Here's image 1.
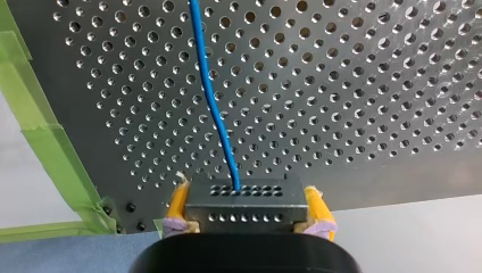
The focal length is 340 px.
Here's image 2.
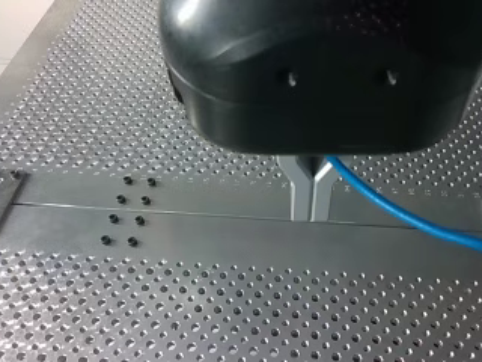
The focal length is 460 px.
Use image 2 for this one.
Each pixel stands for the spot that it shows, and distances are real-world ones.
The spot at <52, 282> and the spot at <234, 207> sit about 0.21m from each other.
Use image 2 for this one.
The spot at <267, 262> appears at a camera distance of 0.50m.
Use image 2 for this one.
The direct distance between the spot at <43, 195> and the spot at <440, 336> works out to 0.48m.
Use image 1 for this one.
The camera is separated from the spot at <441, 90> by 0.29m.
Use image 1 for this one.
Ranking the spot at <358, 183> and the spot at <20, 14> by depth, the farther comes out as the spot at <358, 183>.
